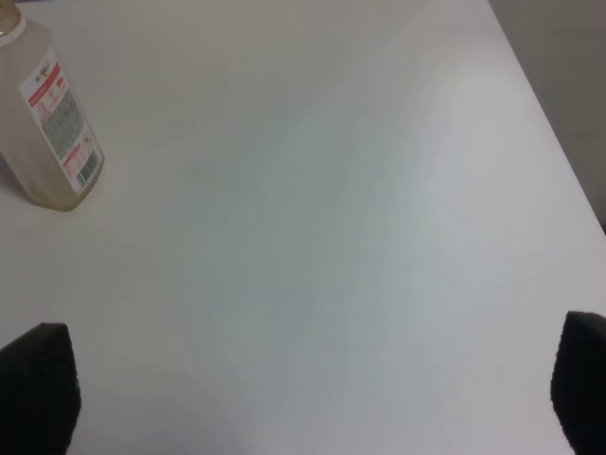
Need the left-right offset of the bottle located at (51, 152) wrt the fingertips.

17.1 centimetres to the left

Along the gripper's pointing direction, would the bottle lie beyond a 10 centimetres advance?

yes

